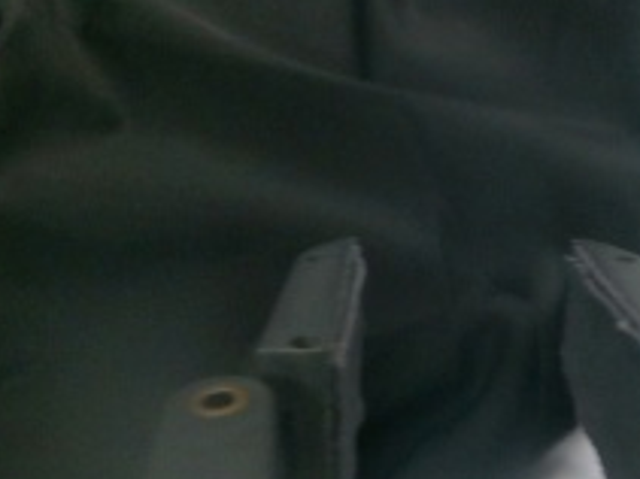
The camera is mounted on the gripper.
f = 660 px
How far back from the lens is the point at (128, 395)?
11.9 cm
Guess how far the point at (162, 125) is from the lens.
16.7 cm
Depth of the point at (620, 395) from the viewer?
7.2 cm
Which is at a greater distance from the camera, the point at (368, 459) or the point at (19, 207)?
the point at (19, 207)
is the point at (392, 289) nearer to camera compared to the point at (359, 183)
yes
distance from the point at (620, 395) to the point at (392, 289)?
5.7 cm
